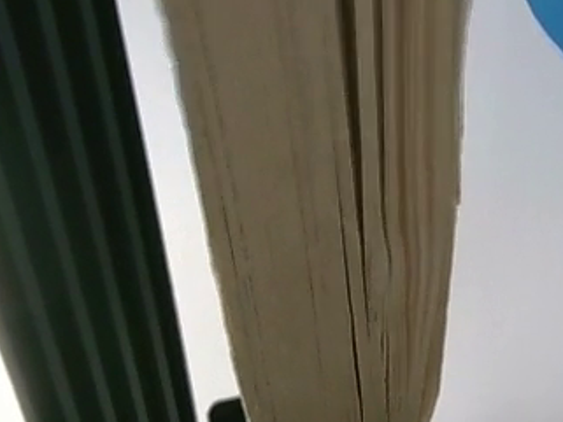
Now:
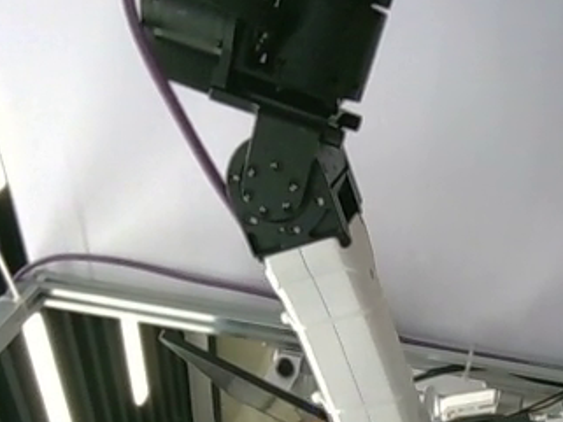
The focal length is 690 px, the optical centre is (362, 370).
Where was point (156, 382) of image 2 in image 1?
out of view
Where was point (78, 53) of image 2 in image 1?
hidden
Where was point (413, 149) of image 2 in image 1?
out of view
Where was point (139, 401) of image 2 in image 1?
out of view
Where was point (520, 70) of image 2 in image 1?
out of view
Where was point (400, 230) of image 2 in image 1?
out of view
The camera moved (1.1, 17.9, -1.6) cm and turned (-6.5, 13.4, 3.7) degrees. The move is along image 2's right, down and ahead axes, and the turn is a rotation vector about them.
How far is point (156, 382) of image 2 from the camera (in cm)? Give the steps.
Match in image 1: out of view, so can't triangulate
Depth ≈ 408.8 cm
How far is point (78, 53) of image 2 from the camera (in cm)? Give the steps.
Match in image 1: hidden, so can't triangulate
Depth ≈ 68.4 cm
